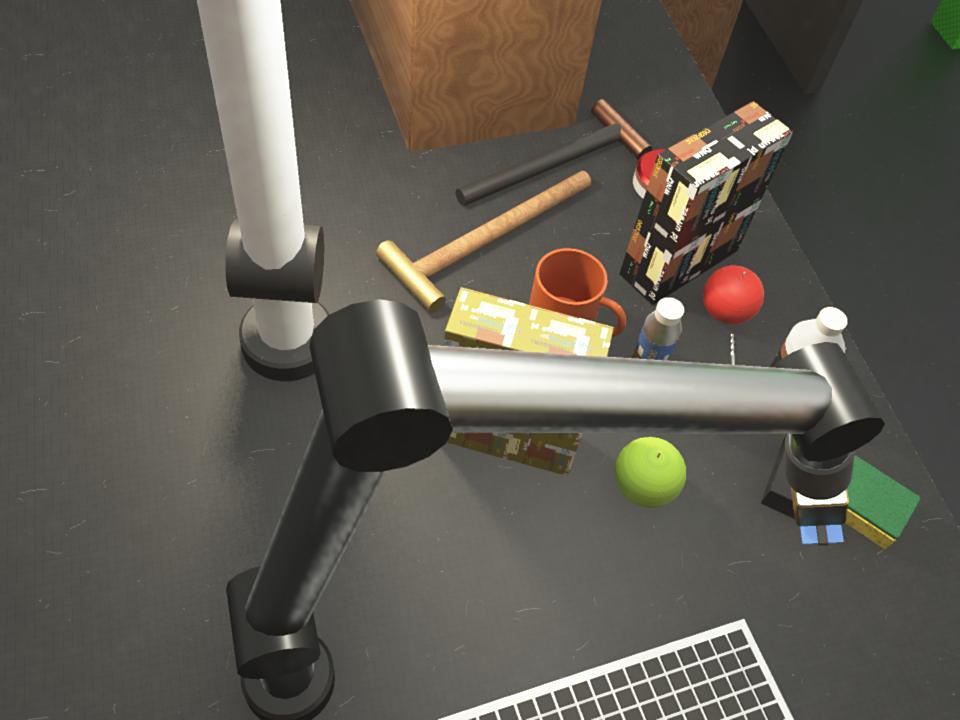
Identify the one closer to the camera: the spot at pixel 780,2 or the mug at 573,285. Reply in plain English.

That would be the mug at 573,285.

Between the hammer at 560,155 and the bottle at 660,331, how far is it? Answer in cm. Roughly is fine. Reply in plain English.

Around 36 centimeters.

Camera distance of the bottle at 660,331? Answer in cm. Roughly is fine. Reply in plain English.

Its depth is about 109 centimeters.

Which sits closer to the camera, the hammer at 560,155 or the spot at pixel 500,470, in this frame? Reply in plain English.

Going with the spot at pixel 500,470.

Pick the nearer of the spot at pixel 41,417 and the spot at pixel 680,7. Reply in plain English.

The spot at pixel 41,417, it seems.

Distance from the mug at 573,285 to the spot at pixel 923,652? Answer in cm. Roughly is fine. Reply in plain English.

Somewhere around 56 centimeters.

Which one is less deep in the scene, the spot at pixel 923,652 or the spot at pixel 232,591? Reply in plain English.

The spot at pixel 232,591, it seems.

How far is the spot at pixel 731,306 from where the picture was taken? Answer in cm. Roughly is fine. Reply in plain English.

Maybe 116 centimeters.

